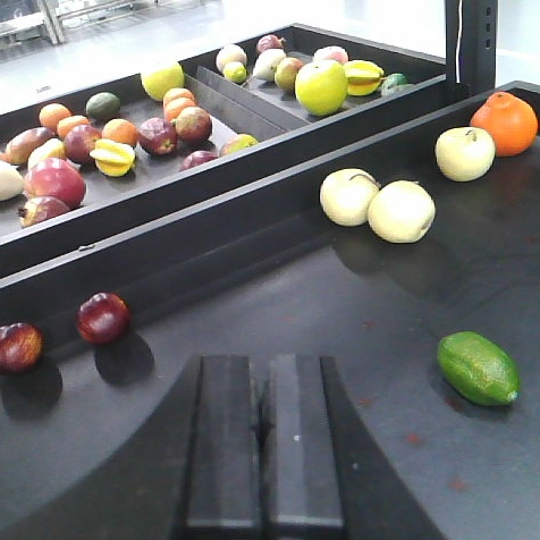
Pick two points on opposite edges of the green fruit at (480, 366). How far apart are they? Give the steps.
True span ≈ 5.5 cm
Opposite edges: (457, 390), (499, 348)
Span in pixels = √((499 - 457)² + (390 - 348)²) = 59 px
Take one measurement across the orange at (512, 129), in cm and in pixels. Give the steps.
True span ≈ 9.6 cm
Opposite edges: (487, 99), (527, 147)
Span in pixels = √((527 - 487)² + (147 - 99)²) = 62 px
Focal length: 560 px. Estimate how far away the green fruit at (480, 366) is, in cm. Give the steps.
Depth = focal length · true span / span in pixels = 560 · 5.5 / 59 = 52.2 cm
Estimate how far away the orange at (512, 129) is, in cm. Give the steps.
Depth = focal length · true span / span in pixels = 560 · 9.6 / 62 = 86.7 cm
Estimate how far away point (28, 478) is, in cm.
55.6
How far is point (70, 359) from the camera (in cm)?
69.3
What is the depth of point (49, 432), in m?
0.599
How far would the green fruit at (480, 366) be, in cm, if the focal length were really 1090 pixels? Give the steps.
Depth = focal length · true span / span in pixels = 1090 · 5.5 / 59 = 101.6 cm
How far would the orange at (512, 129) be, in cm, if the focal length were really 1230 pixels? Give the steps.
Depth = focal length · true span / span in pixels = 1230 · 9.6 / 62 = 190.5 cm
